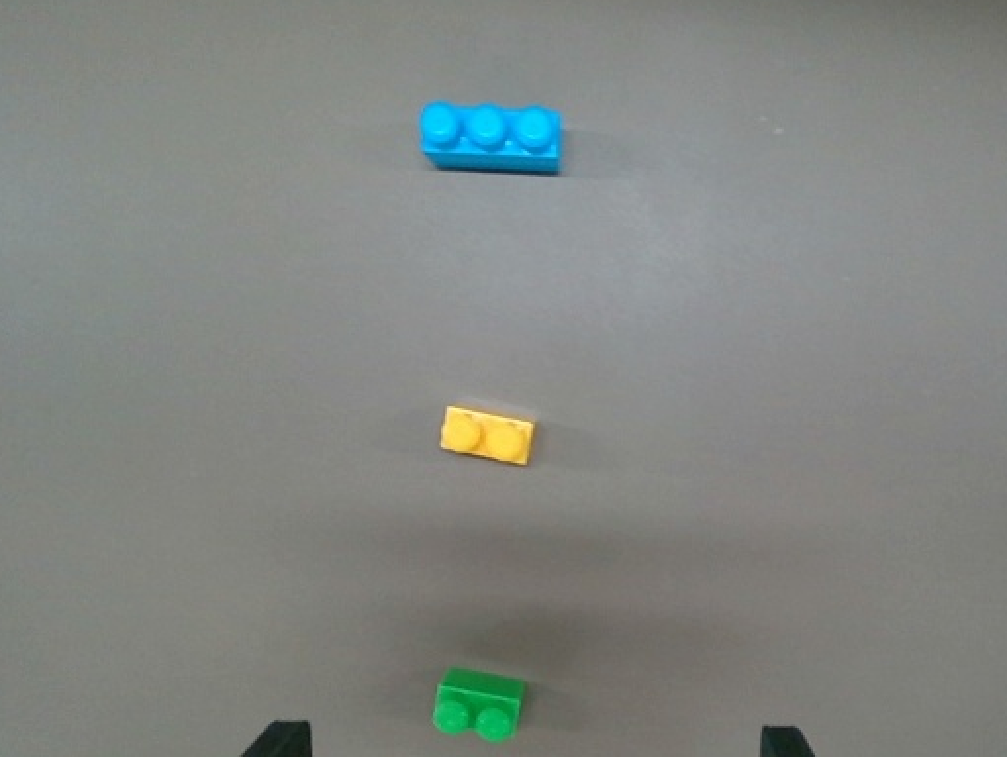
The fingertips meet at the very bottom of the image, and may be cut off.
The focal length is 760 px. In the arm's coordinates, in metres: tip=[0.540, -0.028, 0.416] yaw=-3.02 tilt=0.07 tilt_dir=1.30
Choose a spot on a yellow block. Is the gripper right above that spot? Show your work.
Yellow block: pixel (488, 434)
Going straight down, the gripper lands at: (589, 452)
Offset right in the image ≈ -0.070 m
Offset up in the image ≈ 0.021 m
Image right, in the arm's axes = (cos(yaw), sin(yaw)) = (cos(-3.02), sin(-3.02)) = (-0.993, -0.121)
Image up, in the arm's axes = (-sin(yaw), cos(yaw)) = (0.121, -0.993)
Move = offset right × image right + offset up × image up = -0.070 × (-0.993, -0.121) + 0.021 × (0.121, -0.993) = (0.072, -0.012) m
New position = tip + move = (0.540, -0.028) + (0.072, -0.012) = (0.612, -0.040) m
Length of the move = √(0.072² + (-0.012)²) = 0.073 m
Lined up (within 0.02 m)? 0.073 ≥ 0.02, so no
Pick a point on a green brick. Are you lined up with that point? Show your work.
Green brick: pixel (480, 705)
Going straight down, the gripper lands at: (589, 452)
Offset right in the image ≈ -0.083 m
Offset up in the image ≈ -0.183 m
Image right, in the arm's axes = (cos(yaw), sin(yaw)) = (cos(-3.02), sin(-3.02)) = (-0.993, -0.121)
Image up, in the arm's axes = (-sin(yaw), cos(yaw)) = (0.121, -0.993)
Move = offset right × image right + offset up × image up = -0.083 × (-0.993, -0.121) + (-0.183) × (0.121, -0.993) = (0.060, 0.192) m
New position = tip + move = (0.540, -0.028) + (0.060, 0.192) = (0.600, 0.164) m
Length of the move = √(0.060² + 0.192²) = 0.201 m
Lined up (within 0.02 m)? 0.201 ≥ 0.02, so no
